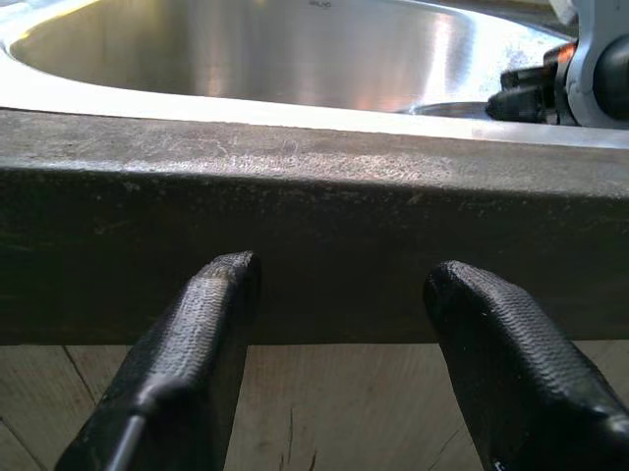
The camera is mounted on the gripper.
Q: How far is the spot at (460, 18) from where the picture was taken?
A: 0.529 m
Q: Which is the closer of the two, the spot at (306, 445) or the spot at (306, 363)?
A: the spot at (306, 363)
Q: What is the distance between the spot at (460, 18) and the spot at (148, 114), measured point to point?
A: 0.528 m
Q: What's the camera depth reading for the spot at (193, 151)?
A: 0.114 m
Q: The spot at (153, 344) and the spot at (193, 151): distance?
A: 0.065 m
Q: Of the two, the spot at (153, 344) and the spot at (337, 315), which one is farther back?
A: the spot at (337, 315)
